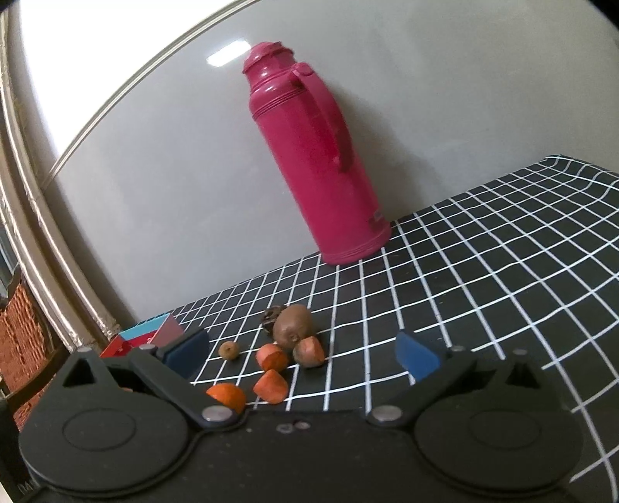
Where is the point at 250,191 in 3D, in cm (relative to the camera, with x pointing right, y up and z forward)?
(-10.9, 14.5, 56.6)

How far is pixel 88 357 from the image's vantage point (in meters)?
0.069

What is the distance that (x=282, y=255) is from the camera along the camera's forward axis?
24.07 inches

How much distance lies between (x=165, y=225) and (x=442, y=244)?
58.9cm

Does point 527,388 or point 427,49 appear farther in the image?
point 427,49

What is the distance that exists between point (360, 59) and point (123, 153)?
573 millimetres

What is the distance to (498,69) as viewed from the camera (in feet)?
1.231

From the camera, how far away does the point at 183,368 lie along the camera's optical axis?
10.4cm

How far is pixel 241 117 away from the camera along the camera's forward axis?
0.504 meters

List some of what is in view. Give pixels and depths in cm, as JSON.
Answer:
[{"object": "loose fruits", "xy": [292, 325], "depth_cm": 30.1}]

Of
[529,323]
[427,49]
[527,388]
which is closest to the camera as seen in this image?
[527,388]

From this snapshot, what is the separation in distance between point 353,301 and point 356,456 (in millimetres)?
319

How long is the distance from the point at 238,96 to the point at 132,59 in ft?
1.070

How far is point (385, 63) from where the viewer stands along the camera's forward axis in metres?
0.422

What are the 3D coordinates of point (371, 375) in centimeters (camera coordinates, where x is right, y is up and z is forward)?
(6.1, -10.0, 24.0)

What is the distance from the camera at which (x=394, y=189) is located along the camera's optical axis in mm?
520

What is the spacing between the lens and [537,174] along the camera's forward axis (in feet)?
1.273

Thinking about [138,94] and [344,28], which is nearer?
[344,28]
